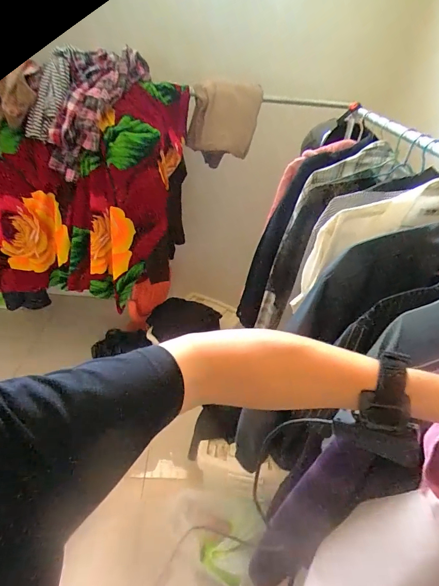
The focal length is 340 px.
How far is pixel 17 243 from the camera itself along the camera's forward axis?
1.511 meters

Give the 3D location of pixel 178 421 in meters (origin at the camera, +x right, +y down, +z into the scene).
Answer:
(-0.166, 0.526, 1.391)

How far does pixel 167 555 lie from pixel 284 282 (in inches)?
41.70

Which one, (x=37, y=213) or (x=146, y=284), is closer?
(x=37, y=213)

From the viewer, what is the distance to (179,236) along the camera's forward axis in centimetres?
168.0

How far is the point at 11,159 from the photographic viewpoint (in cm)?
141.8

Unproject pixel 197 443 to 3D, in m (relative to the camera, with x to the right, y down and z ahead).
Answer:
(-0.088, 0.600, 1.358)

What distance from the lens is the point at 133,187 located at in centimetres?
146.1

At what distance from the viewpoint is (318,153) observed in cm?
110.6

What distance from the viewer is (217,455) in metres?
1.326

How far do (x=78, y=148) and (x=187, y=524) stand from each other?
1.534 m

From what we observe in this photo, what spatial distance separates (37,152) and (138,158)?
1.363ft

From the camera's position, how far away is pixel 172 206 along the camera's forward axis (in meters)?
1.541

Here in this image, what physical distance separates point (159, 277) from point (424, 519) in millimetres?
1536

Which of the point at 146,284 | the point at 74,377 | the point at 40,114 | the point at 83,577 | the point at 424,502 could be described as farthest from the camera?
the point at 146,284

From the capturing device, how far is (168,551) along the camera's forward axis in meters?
1.220

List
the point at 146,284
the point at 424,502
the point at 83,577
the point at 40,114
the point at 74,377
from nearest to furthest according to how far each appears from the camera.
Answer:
the point at 74,377 < the point at 424,502 < the point at 83,577 < the point at 40,114 < the point at 146,284

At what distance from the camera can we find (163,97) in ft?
4.941

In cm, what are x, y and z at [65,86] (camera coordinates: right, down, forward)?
(-64.1, -86.1, 141.5)

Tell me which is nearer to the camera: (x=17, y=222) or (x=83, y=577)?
(x=83, y=577)

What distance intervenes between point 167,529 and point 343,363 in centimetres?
132.4

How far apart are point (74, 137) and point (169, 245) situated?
601 mm

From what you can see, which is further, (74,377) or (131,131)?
(131,131)
